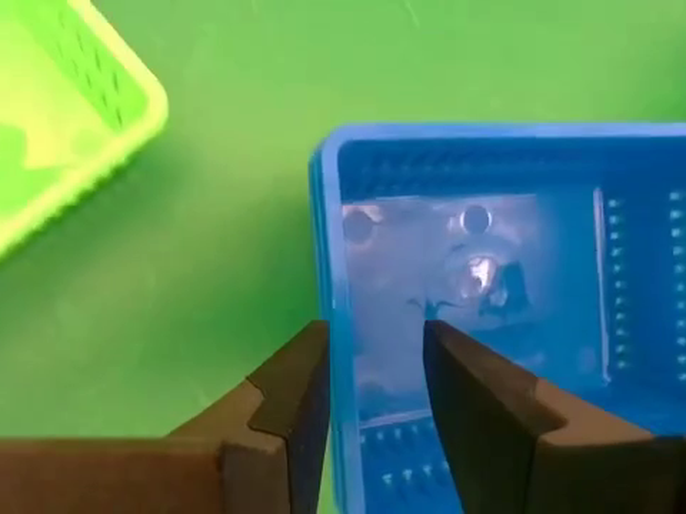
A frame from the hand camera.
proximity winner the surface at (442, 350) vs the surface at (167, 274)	the surface at (442, 350)
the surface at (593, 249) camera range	8.0 inches
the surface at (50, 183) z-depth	6.2 inches
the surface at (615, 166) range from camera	6.8 inches
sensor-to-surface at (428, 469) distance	6.0 inches
